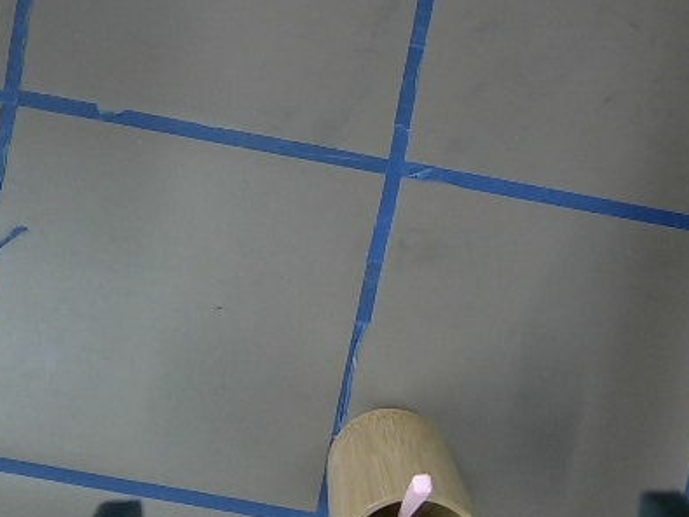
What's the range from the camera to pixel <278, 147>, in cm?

50.3 centimetres

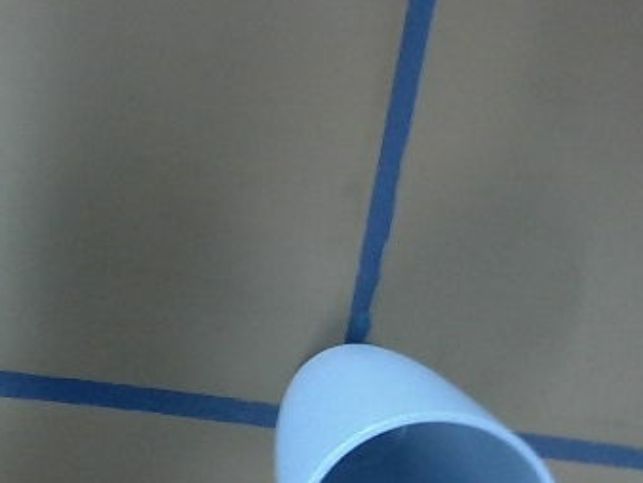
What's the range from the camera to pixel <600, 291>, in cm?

35.2 centimetres

